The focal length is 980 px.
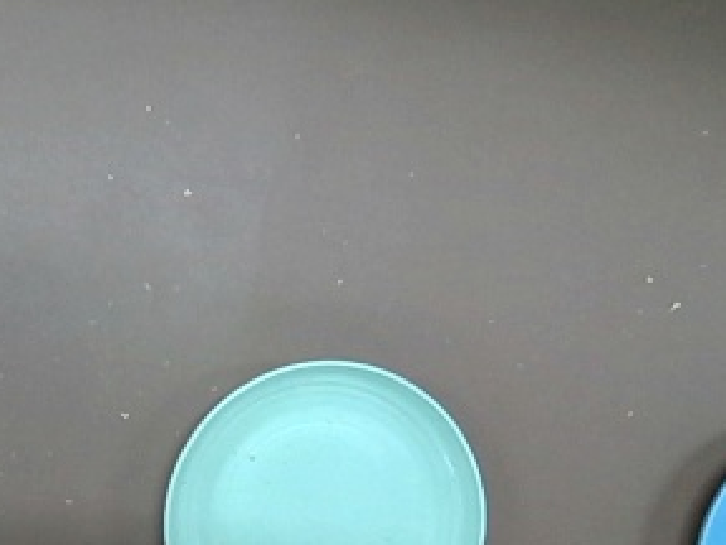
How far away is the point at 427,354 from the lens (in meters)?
0.63

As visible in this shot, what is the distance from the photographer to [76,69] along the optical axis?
58.6 centimetres

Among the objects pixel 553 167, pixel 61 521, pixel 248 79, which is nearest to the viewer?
pixel 61 521

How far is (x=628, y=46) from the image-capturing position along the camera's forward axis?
67.6 centimetres

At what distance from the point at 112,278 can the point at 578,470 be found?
32.2 cm

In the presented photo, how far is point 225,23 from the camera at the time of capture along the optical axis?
61.1cm

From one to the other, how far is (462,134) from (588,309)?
0.14 metres

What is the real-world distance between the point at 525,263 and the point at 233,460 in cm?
22.4

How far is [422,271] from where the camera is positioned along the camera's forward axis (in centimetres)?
63.3

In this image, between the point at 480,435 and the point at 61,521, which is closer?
the point at 61,521

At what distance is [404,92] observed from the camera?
0.64 m

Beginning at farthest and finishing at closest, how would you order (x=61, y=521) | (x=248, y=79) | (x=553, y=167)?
(x=553, y=167)
(x=248, y=79)
(x=61, y=521)

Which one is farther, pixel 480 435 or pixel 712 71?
pixel 712 71

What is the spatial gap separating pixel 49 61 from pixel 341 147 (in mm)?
186

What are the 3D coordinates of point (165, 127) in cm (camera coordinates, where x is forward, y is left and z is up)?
(59.8, 12.2, 8.9)

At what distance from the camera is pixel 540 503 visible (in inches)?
25.33

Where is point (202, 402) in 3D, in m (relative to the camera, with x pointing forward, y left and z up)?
(0.594, 0.099, -0.080)

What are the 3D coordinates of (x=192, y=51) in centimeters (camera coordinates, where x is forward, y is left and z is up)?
(60.5, 10.5, 13.5)

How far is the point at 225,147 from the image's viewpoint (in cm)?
60.7

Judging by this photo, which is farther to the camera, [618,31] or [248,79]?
[618,31]

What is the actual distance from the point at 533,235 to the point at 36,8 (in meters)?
0.34

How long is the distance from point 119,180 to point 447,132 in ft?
0.68

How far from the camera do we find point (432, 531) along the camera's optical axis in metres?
0.62
